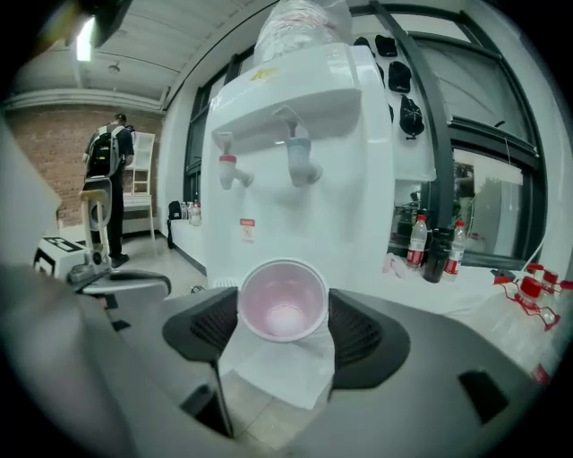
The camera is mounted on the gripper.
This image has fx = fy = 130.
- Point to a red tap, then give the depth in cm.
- (228, 170), 17 cm
